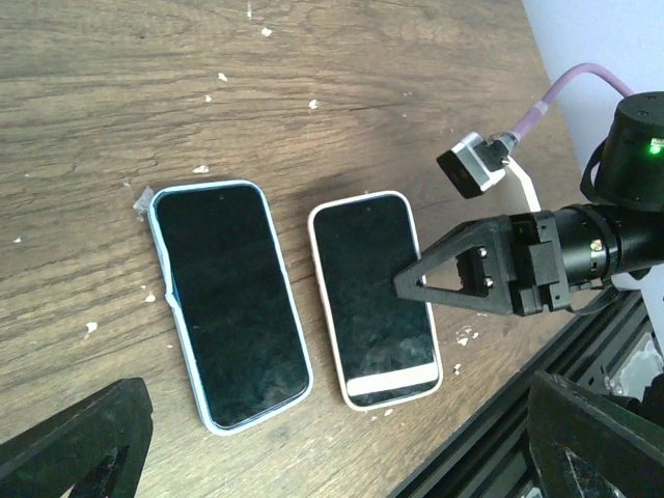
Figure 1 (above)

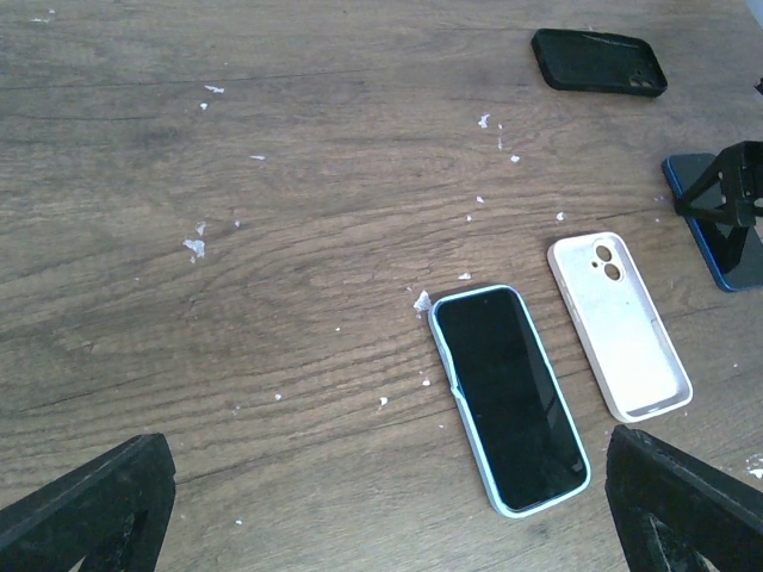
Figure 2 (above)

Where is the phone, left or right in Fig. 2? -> Right.
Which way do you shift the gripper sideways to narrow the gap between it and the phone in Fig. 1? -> Left.
